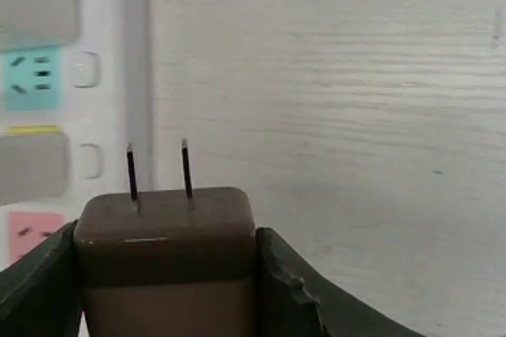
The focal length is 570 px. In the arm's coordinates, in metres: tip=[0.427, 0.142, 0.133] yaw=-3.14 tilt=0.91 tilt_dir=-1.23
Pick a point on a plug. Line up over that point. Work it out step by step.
Plug: at (167, 255)
Spot straight below the gripper: (171, 239)
Gap right in the image ≈ 0.011 m
Gap up in the image ≈ 0.001 m
Image right, in the arm's axes = (cos(yaw), sin(yaw)) = (cos(-3.14), sin(-3.14)) = (-1.000, -0.002)
Image up, in the arm's axes = (-sin(yaw), cos(yaw)) = (0.002, -1.000)
Move = gap right * image right + gap up * image up = 0.011 * (-1.000, -0.002) + 0.001 * (0.002, -1.000) = (-0.011, -0.001) m
Goal = tip + move = (0.427, 0.142) + (-0.011, -0.001) = (0.416, 0.141) m
Length of the move = sqrt((-0.011)^2 + (-0.001)^2) = 0.011 m
Lined up already (within 0.02 m)? 0.011 < 0.02, so yes
